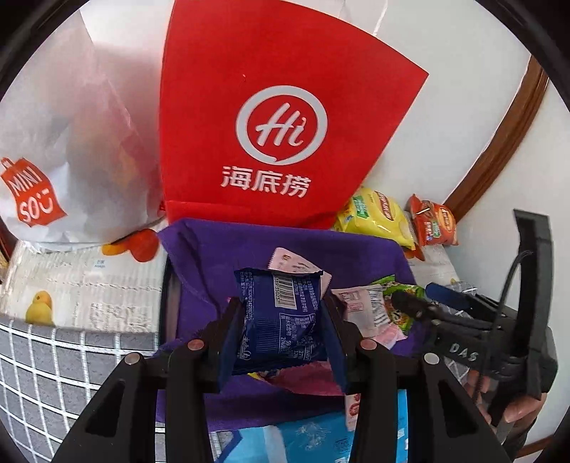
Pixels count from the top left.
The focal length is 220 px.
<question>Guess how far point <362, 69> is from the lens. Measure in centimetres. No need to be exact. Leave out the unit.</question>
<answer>13</answer>
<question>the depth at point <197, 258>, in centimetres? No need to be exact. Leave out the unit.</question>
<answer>23</answer>
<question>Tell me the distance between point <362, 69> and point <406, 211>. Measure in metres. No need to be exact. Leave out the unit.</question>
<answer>0.44</answer>
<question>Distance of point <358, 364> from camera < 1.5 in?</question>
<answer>No.</answer>
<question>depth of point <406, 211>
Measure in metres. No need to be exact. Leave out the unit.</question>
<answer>0.49</answer>
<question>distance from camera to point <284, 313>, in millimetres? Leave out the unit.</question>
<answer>103</answer>
